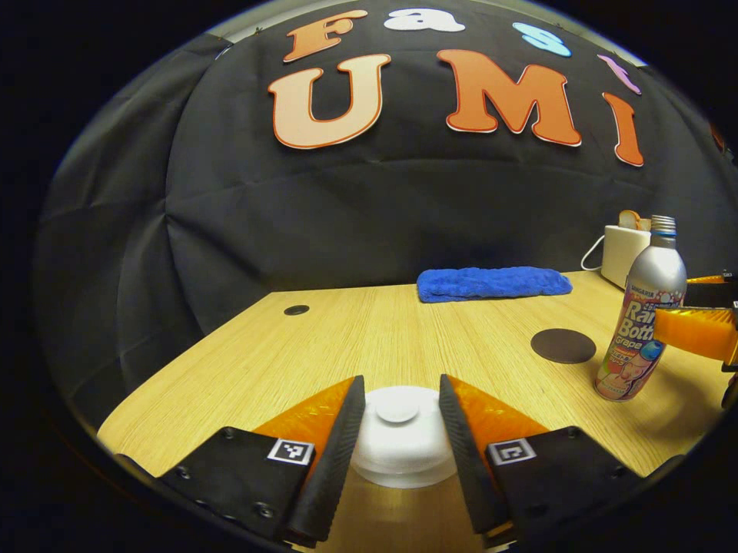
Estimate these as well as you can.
nearer the camera, the point at column 481, row 387 or the point at column 270, row 226:
the point at column 481, row 387
the point at column 493, row 282 depth estimate:
45.9 cm
the point at column 433, row 363 depth (from camera):
28.6 cm
sensor-to-point at column 326, row 120 distance:
46.7 cm
